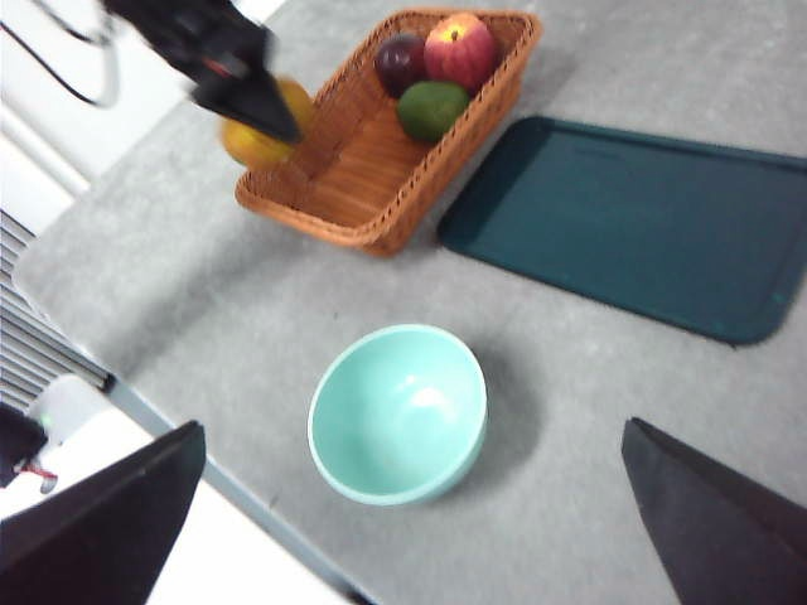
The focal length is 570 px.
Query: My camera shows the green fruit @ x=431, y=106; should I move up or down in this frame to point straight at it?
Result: up
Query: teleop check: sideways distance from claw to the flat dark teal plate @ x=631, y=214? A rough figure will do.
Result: right by 17 centimeters
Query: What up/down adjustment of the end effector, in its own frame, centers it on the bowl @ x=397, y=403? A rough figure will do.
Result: down by 15 centimeters
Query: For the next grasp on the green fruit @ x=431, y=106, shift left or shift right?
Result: right
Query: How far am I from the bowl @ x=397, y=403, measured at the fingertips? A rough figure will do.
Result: 30 centimeters
